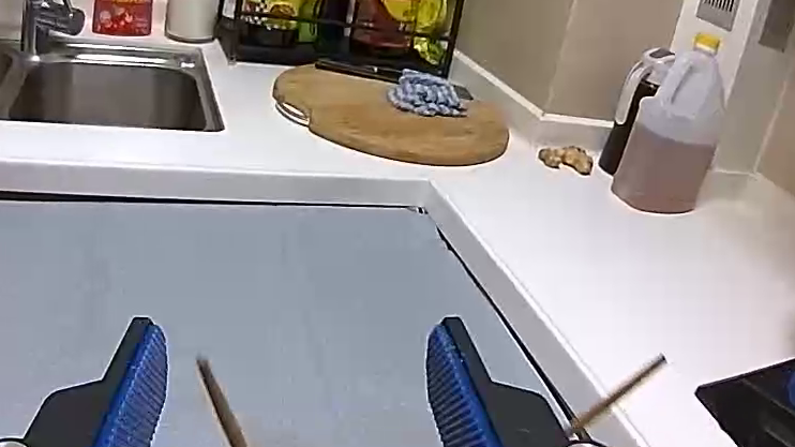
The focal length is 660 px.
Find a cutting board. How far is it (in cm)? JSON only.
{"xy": [348, 109], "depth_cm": 91.3}
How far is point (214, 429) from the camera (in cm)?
44.8
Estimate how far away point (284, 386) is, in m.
0.499
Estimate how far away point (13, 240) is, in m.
0.606
